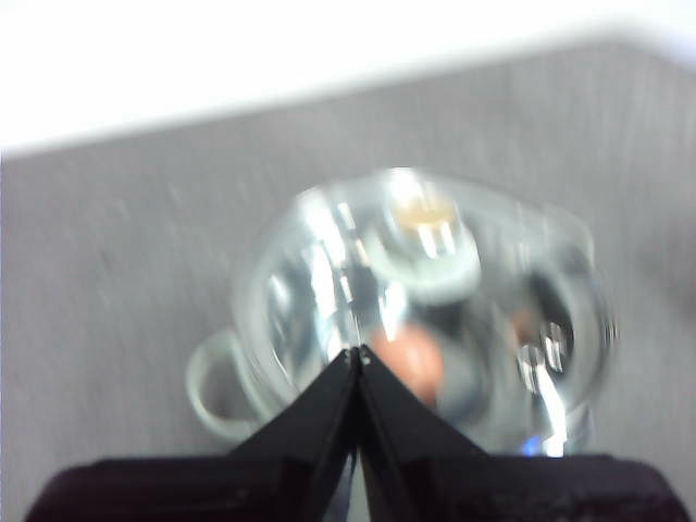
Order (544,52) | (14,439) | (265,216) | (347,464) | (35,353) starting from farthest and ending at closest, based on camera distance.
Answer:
(544,52) → (265,216) → (35,353) → (14,439) → (347,464)

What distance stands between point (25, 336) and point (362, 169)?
41.3 cm

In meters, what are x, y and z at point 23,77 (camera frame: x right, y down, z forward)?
(-0.434, -0.240, 0.645)

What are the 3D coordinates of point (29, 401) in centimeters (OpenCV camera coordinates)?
(-26.9, 11.6, 40.9)

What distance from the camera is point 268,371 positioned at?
286mm

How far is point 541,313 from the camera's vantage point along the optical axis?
35.2 centimetres

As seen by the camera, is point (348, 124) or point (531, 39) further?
point (531, 39)

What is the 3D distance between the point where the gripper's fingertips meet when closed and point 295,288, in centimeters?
24.1

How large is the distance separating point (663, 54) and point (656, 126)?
0.820ft

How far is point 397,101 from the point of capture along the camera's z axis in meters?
0.762

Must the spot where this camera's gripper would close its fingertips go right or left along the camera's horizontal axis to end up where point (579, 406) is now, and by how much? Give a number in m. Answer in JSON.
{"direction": "right", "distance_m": 0.121}

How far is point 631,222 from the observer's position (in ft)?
1.865

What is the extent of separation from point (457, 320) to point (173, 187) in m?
0.401

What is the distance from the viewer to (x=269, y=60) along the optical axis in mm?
771

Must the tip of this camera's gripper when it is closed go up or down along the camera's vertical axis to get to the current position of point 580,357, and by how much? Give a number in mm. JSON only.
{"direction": "down", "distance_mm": 31}

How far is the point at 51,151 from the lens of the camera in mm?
680

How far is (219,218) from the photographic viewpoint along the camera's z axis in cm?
57.8

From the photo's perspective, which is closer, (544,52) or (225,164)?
(225,164)

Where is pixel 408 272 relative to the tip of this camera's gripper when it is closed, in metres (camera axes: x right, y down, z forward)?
(0.031, -0.020, 0.161)

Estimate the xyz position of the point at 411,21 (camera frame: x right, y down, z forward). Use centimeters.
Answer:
(9.3, -40.3, 83.1)

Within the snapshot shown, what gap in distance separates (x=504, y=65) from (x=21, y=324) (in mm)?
781

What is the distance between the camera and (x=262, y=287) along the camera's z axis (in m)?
0.338

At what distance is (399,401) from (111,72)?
742 millimetres

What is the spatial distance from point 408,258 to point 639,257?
362mm

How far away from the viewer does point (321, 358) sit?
0.408 m

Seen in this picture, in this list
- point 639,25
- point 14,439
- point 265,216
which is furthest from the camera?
point 639,25

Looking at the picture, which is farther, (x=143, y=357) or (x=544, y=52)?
(x=544, y=52)
